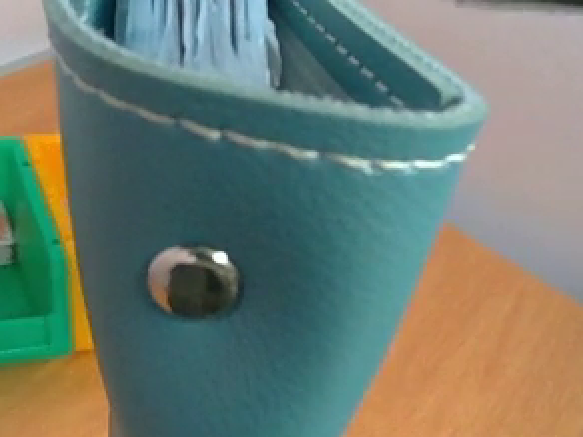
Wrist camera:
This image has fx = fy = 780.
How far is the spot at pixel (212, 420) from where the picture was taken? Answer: It's roughly 6 cm from the lens.
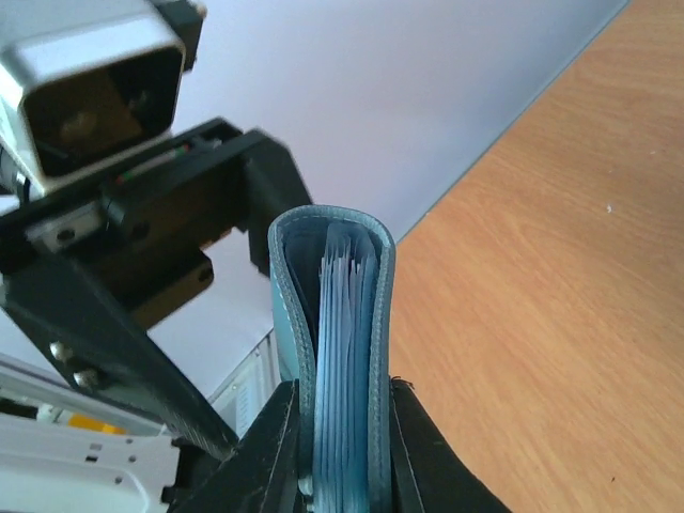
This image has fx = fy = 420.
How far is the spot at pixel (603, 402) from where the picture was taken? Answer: It's roughly 28 cm from the lens.
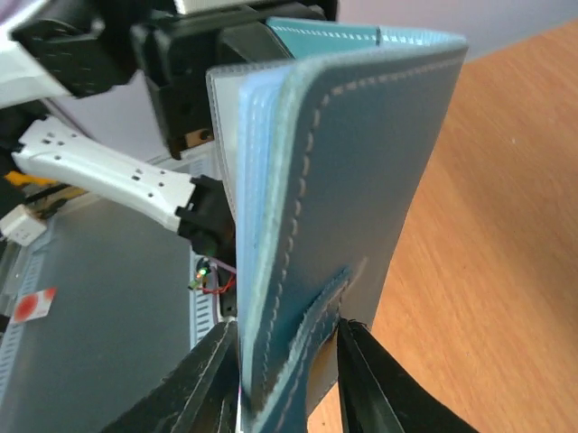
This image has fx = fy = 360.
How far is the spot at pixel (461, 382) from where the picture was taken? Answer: It's roughly 37 cm from the lens.
